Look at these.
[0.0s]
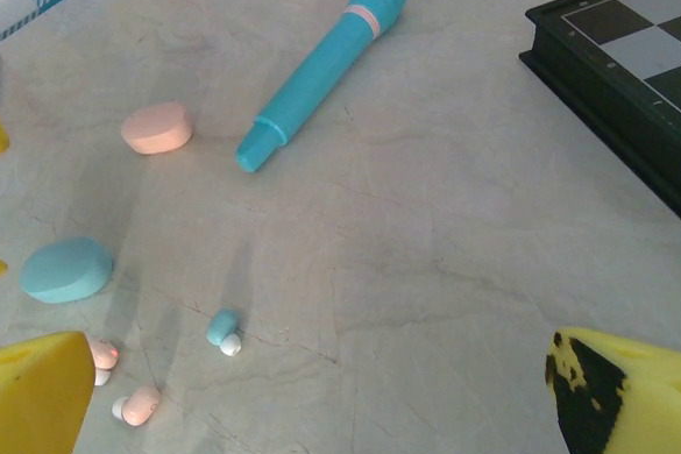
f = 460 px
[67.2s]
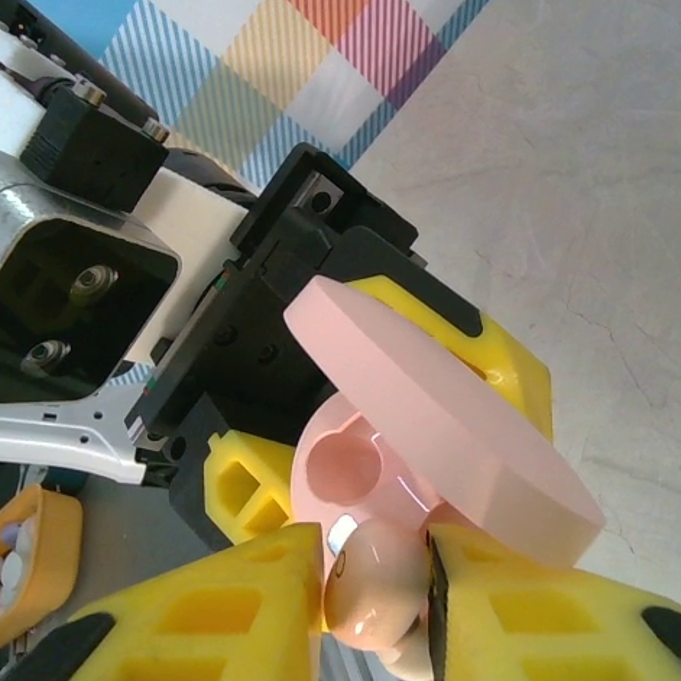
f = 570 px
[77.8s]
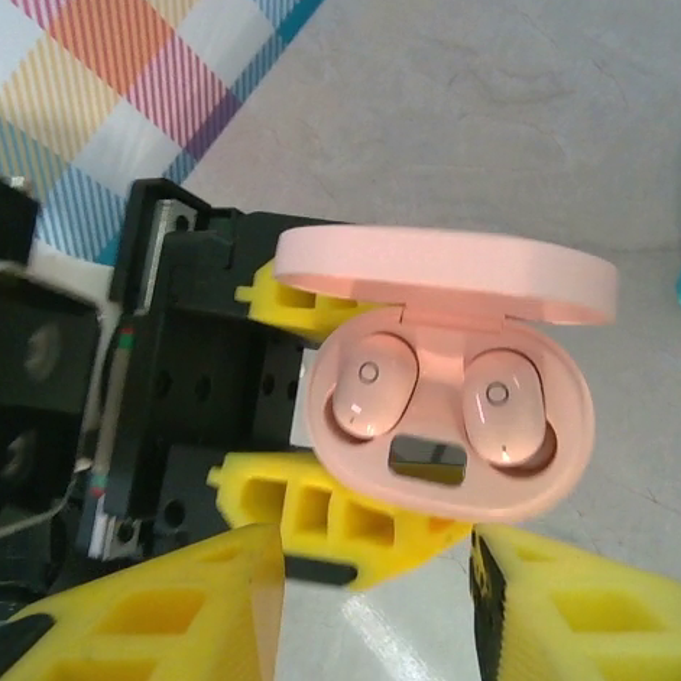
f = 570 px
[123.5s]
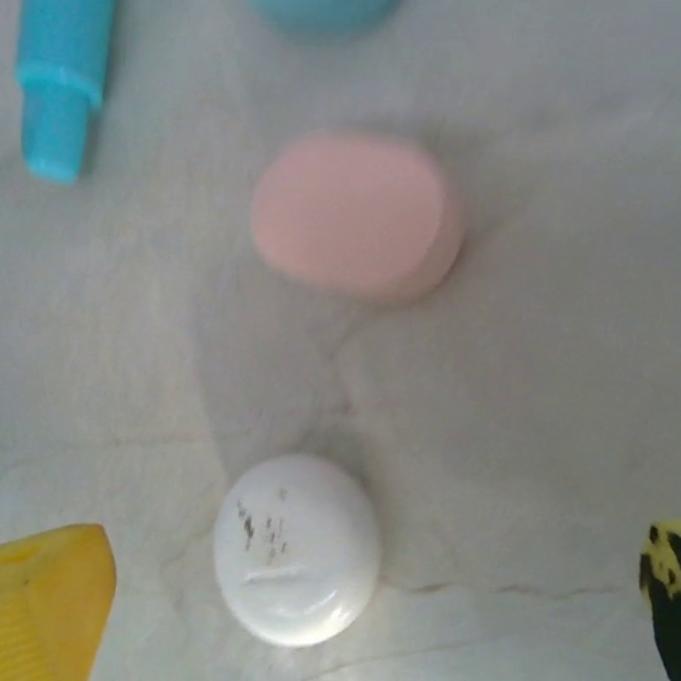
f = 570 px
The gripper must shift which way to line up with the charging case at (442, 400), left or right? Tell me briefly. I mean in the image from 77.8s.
Hmm, right.

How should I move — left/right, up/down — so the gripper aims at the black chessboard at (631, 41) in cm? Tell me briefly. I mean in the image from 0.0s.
Shift 20.8 centimeters to the right and 2.4 centimeters up.

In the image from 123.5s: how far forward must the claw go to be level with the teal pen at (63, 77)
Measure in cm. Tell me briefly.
17.0 centimeters ahead.

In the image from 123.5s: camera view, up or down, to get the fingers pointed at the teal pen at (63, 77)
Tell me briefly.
Up.

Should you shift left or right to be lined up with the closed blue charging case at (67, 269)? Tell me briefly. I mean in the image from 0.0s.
For the closed blue charging case at (67, 269), it's left.

